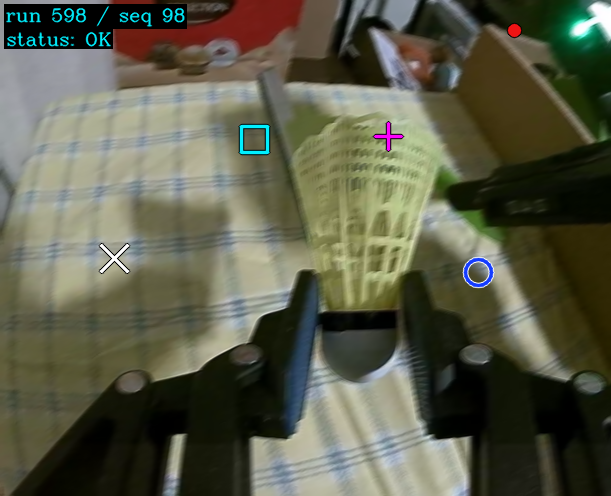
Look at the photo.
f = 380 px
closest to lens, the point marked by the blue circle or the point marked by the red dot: The point marked by the blue circle
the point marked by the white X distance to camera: 21.5cm
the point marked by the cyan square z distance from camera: 28.3cm
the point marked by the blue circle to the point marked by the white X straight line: 24.4cm
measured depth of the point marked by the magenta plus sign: 11.0cm
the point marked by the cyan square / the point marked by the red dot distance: 81.4cm
